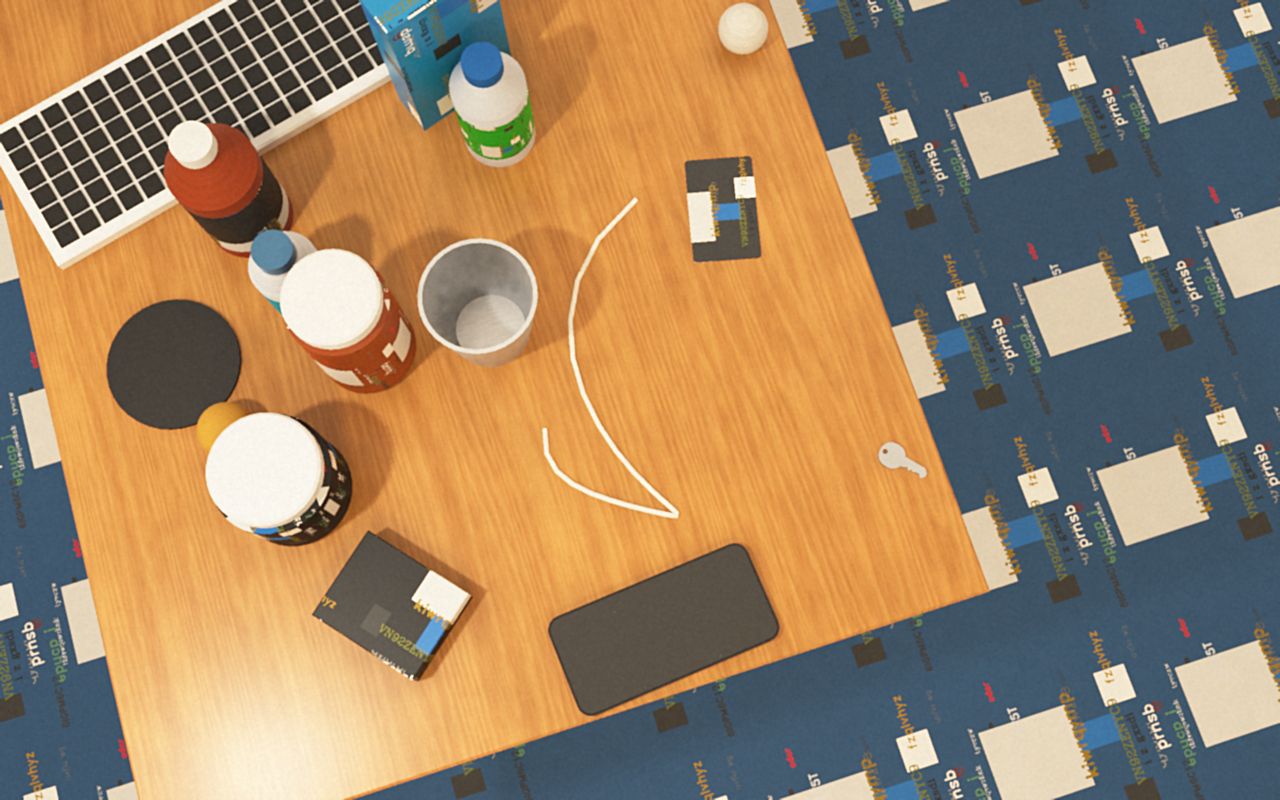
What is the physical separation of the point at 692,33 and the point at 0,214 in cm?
135.9

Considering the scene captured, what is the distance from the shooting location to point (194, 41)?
1.123 metres

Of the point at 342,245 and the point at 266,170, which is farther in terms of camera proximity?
the point at 342,245

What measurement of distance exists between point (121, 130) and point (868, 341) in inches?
24.13

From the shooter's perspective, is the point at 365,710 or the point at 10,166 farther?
the point at 10,166

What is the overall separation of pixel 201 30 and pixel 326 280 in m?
0.313

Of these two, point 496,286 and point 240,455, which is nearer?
point 240,455

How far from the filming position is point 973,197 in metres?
2.064

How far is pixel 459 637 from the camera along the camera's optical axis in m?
1.032

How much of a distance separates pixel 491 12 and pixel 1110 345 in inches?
50.20

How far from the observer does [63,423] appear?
107.1 centimetres

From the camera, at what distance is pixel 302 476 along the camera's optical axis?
96.1 cm

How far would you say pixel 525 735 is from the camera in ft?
3.333

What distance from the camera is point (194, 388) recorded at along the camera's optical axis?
107.2 centimetres

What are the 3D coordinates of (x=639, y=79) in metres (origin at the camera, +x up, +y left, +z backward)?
(0.260, 0.000, -1.131)

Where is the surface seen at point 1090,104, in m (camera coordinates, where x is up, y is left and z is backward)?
(0.444, -0.677, -2.095)

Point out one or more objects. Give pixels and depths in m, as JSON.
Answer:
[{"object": "box", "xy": [392, 606], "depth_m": 1.010}]

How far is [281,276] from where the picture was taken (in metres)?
0.999
